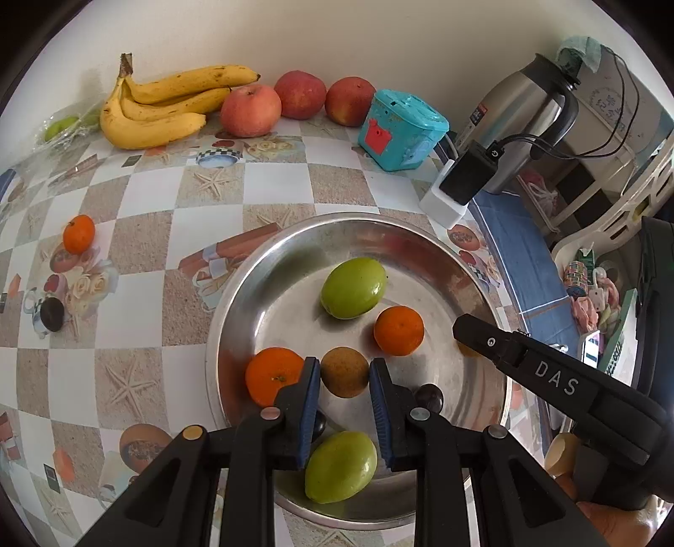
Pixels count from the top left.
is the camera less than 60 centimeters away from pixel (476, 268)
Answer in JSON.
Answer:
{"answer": true}
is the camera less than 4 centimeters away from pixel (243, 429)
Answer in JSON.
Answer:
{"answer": false}
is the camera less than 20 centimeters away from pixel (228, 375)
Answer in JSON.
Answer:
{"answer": true}
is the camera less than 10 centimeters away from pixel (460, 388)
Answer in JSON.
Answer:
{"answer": false}
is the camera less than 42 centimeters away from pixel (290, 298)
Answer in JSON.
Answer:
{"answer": true}
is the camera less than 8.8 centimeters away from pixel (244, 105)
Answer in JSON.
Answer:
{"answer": false}
